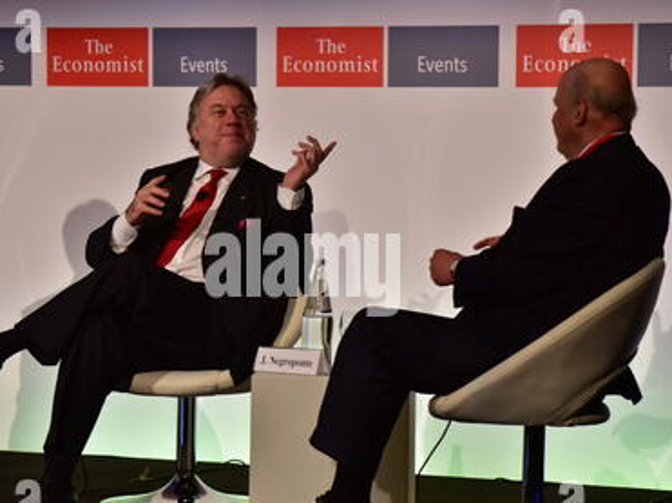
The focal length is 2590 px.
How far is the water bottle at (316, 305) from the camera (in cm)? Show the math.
Edge pixels: (324, 259), (324, 361)
True size ≈ 34.2 cm
Size in pixels = 361 - 259 = 102 px
Distance = focal length · true size / size in pixels = 2590 · 34.2 / 102 = 868.4 cm
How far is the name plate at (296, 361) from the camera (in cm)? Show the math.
Edge pixels: (255, 360), (328, 365)
True size ≈ 22.6 cm
Size in pixels = √((328 - 255)² + (365 - 360)²) = 73 px
Distance = focal length · true size / size in pixels = 2590 · 22.6 / 73 = 801.8 cm
